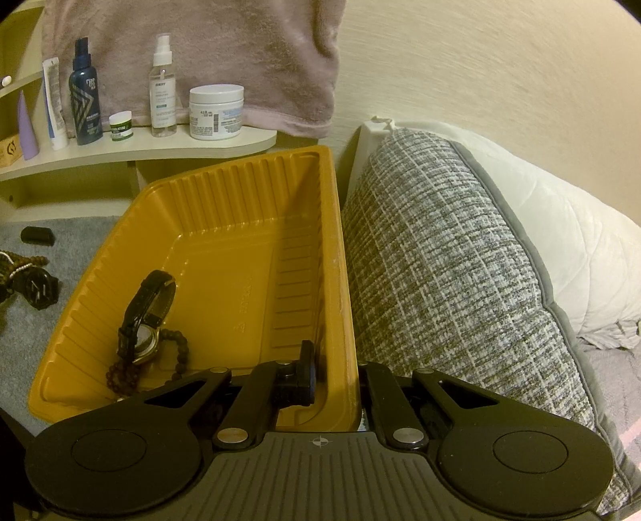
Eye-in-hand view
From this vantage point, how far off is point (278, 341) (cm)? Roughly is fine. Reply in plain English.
Approximately 19 cm.
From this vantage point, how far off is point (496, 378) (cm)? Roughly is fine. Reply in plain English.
Approximately 14 cm.
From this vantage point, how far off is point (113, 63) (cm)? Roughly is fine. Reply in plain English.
Approximately 24 cm.
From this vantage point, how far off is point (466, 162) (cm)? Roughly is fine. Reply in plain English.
Approximately 22 cm.
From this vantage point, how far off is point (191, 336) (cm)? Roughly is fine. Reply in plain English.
Approximately 21 cm.
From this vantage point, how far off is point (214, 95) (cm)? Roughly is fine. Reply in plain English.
Approximately 25 cm.
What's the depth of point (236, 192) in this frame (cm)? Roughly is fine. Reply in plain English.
Estimated at 29 cm.
